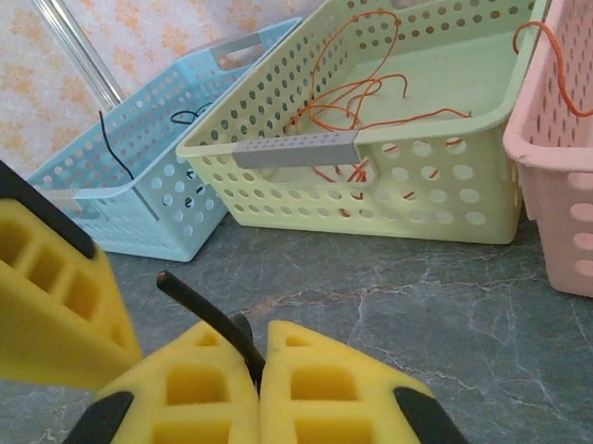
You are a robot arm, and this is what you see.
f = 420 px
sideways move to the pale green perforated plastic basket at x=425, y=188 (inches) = right 3.2
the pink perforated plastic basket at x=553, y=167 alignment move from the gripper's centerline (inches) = right 3.6 / up 0.8
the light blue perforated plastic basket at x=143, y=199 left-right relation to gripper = left
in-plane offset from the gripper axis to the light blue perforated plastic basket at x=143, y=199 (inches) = left 3.1 / down 2.4
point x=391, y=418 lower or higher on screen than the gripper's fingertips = lower
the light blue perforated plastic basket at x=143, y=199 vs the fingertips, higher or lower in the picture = higher
